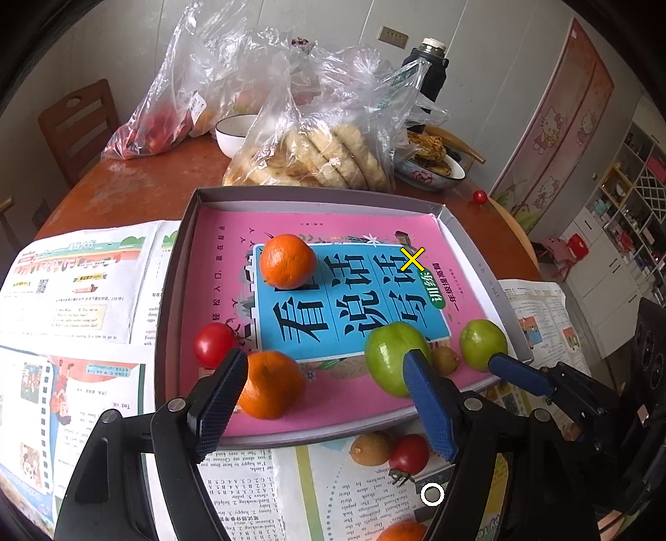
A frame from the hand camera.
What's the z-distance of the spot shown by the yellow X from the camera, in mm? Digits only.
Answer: 267
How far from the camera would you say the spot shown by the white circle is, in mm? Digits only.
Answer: 132
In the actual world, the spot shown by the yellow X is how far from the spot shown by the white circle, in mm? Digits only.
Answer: 229
